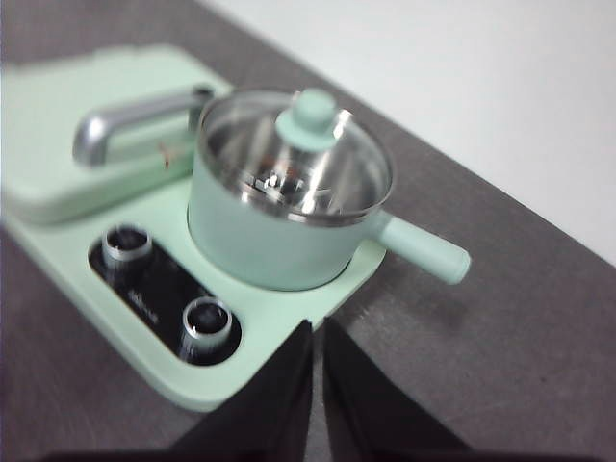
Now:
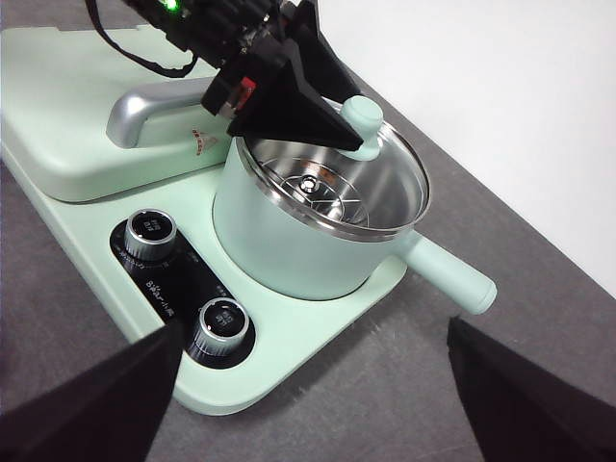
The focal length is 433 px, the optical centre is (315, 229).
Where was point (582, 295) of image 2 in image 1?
[566, 257]
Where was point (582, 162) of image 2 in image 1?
[548, 127]
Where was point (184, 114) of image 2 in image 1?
[146, 129]
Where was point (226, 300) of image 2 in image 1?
[207, 301]
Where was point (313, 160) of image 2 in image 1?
[278, 156]
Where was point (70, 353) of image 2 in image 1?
[64, 372]
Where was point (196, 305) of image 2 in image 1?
[179, 308]
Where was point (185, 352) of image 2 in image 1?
[172, 355]
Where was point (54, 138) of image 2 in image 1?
[21, 166]
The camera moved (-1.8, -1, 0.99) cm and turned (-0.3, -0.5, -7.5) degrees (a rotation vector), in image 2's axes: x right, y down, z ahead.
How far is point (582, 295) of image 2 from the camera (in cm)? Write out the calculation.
In image 1: (566, 257)
Lens distortion: small
Without the rotation = (566, 257) rotated by (0.3, 0.5, 7.5) degrees = (565, 288)
Parallax in x = 565 − 582 = -17 px
Pixels from centre = 565 − 315 = 250 px
Depth = (focal length × move right − pixels from centre × move ahead) ÷ parallax = (433 × (-1.8) − 250 × 0.99) ÷ (-17) = (-779.4 − 247.5) ÷ (-17) = -1026.9 ÷ (-17) = 60.4 cm
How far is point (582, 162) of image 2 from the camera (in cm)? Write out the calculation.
In image 1: (548, 127)
Lens distortion: small
Without the rotation = (548, 127) rotated by (0.3, 0.5, 7.5) degrees = (565, 156)
Parallax in x = 565 − 582 = -17 px
Pixels from centre = 565 − 315 = 250 px
Depth = (focal length × move right − pixels from centre × move ahead) ÷ parallax = (433 × (-1.8) − 250 × 0.99) ÷ (-17) = (-779.4 − 247.5) ÷ (-17) = -1026.9 ÷ (-17) = 60.4 cm
